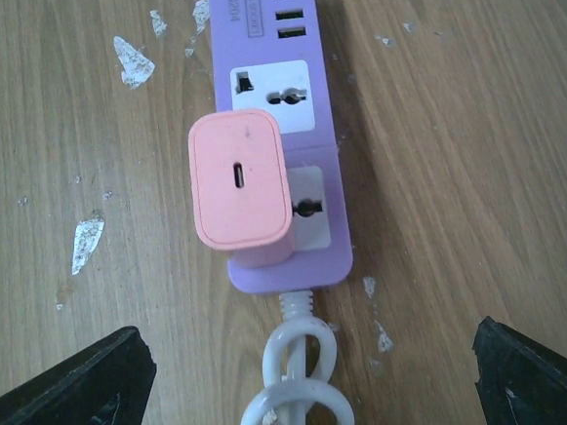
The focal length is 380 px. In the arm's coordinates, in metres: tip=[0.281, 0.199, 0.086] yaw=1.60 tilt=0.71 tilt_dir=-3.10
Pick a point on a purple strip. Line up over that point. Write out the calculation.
Purple strip: pixel (325, 263)
Where the gripper would land: (314, 334)
Gap right in the image ~ 0.005 m
Gap up in the image ~ 0.027 m
Image right, in the arm's axes = (cos(yaw), sin(yaw)) = (cos(1.60), sin(1.60)) = (-0.029, 1.000)
Image up, in the arm's axes = (-sin(yaw), cos(yaw)) = (-1.000, -0.029)
Move = gap right * image right + gap up * image up = 0.005 * (-0.029, 1.000) + 0.027 * (-1.000, -0.029) = (-0.027, 0.004) m
Goal = tip + move = (0.281, 0.199) + (-0.027, 0.004) = (0.254, 0.203) m
Distance to move = sqrt((-0.027)**2 + 0.004**2) = 0.027 m
Already lined up (within 0.02 m)? 0.027 >= 0.02, so no
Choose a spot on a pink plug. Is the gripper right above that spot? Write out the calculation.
Pink plug: pixel (242, 181)
Where the gripper would land: (314, 334)
Gap right in the image ~ -0.020 m
Gap up in the image ~ 0.046 m
Image right, in the arm's axes = (cos(yaw), sin(yaw)) = (cos(1.60), sin(1.60)) = (-0.029, 1.000)
Image up, in the arm's axes = (-sin(yaw), cos(yaw)) = (-1.000, -0.029)
Move = gap right * image right + gap up * image up = -0.020 * (-0.029, 1.000) + 0.046 * (-1.000, -0.029) = (-0.045, -0.021) m
Goal = tip + move = (0.281, 0.199) + (-0.045, -0.021) = (0.236, 0.178) m
Distance to move = sqrt((-0.045)**2 + (-0.021)**2) = 0.050 m
Lined up (within 0.02 m)? 0.050 >= 0.02, so no
